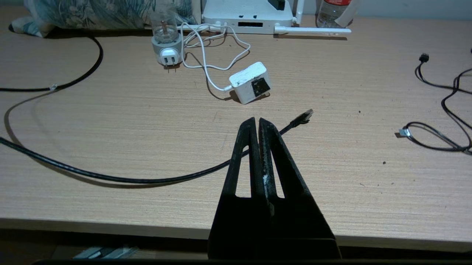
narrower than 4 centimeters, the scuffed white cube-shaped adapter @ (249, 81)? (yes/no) No
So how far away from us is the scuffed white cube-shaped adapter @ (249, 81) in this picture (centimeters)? Approximately 38.0 centimeters.
